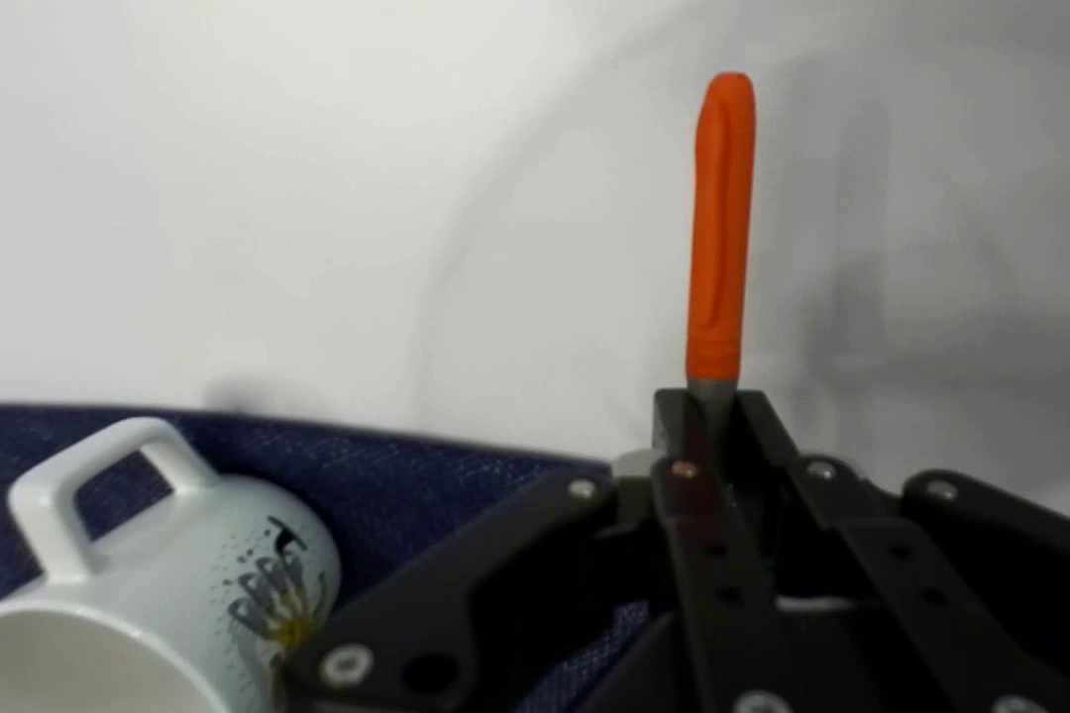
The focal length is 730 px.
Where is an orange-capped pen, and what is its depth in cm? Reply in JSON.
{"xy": [719, 238], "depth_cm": 15.0}
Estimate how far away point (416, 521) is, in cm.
26.4
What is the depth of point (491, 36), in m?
0.206
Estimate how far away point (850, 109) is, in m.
0.200
